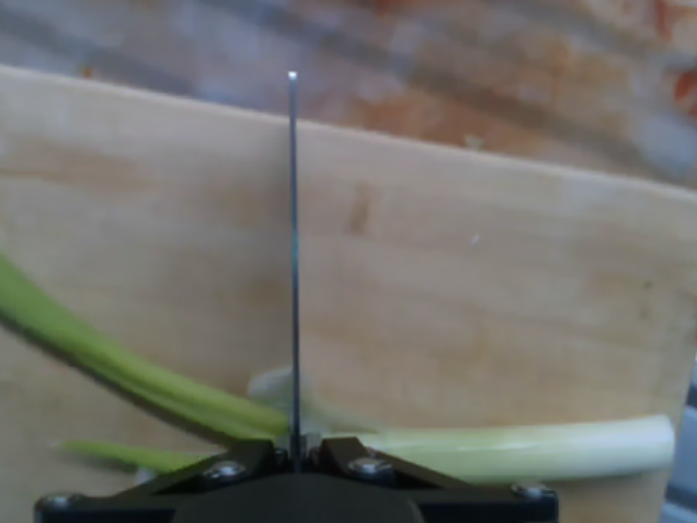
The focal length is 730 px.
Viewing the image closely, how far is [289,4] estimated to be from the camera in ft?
0.94

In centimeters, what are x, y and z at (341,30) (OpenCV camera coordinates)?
(-0.3, -9.0, 28.6)

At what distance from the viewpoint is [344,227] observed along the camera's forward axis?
0.27 meters

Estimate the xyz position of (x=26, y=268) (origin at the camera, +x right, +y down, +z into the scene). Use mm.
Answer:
(-121, 2, 273)

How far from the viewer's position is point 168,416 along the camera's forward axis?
277 mm

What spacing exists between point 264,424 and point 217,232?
0.07 m

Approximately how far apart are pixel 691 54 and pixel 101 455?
27.2cm

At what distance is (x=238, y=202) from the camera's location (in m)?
0.27

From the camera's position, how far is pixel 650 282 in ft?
0.91

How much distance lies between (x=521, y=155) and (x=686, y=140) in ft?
0.20

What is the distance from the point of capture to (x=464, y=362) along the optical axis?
27.8 centimetres

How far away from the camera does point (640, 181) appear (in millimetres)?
276

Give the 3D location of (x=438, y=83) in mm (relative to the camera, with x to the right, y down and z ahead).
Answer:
(35, -69, 288)

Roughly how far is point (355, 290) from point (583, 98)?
4.55 inches

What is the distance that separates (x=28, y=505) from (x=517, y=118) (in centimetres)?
24.1

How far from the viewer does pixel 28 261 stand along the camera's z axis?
0.894 ft

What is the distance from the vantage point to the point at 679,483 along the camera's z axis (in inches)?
11.83

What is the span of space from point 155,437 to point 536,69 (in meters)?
0.20

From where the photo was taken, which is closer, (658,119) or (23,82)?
(23,82)
